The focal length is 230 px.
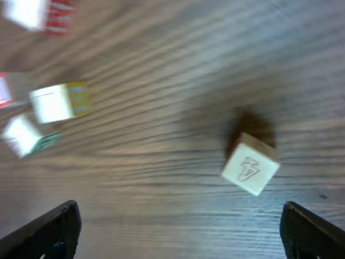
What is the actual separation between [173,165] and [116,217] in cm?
9.3

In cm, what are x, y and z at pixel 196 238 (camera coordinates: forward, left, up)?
(22.2, -2.3, -10.4)

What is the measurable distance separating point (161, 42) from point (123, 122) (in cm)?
7.8

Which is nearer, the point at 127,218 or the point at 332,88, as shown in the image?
the point at 332,88

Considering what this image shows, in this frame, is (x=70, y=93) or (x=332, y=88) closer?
(x=332, y=88)

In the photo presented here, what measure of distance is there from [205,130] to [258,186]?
0.200 ft

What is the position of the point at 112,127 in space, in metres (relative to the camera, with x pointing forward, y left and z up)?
(0.221, 0.056, 0.002)

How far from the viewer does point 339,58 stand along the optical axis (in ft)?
0.49

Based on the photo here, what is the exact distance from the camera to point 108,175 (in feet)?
0.78

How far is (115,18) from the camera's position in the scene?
0.19m

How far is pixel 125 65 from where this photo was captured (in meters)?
0.20

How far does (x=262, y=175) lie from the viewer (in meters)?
0.16

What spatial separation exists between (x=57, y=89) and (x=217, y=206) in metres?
0.17

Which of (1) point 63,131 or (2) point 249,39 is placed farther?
(1) point 63,131

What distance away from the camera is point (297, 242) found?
0.266ft

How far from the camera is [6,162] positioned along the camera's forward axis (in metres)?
0.28

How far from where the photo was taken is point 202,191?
0.21 meters
